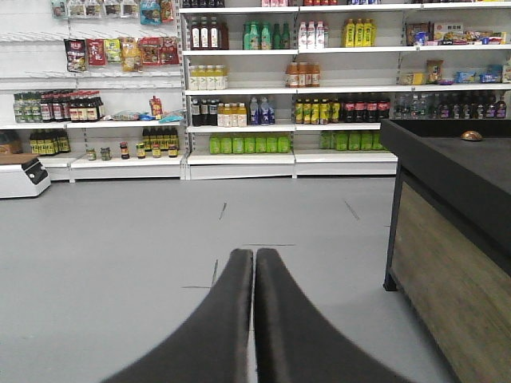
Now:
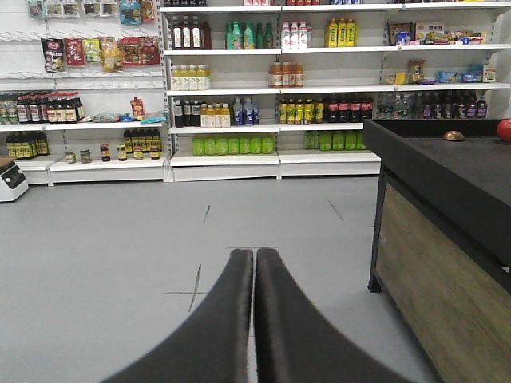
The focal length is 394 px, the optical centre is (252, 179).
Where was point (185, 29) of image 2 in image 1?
[203, 30]
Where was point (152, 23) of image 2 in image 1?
[171, 24]
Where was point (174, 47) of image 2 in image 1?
[192, 47]
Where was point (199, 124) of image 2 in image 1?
[216, 123]
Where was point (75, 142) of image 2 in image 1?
[95, 140]
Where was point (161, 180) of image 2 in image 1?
[178, 178]
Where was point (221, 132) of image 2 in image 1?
[237, 132]
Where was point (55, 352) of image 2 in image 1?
[78, 341]
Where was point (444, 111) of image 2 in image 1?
[462, 111]
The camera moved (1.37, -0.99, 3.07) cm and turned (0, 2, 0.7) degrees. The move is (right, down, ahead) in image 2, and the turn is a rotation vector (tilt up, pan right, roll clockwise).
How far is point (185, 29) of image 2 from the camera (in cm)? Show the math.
Match in image 1: (203, 30)
Lens distortion: small
With the camera's turn undone = (203, 30) rotated by (0, -2, -0.7) degrees = (187, 30)
Shift in x = 187 − 185 = 2 px, too small to triangulate
Depth by eye ≈ 294.8 cm
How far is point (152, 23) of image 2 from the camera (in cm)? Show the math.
Match in image 1: (171, 24)
Lens distortion: small
With the camera's turn undone = (171, 24) rotated by (0, -2, -0.7) degrees = (155, 24)
Shift in x = 155 − 152 = 3 px, too small to triangulate
Depth by eye ≈ 321.0 cm
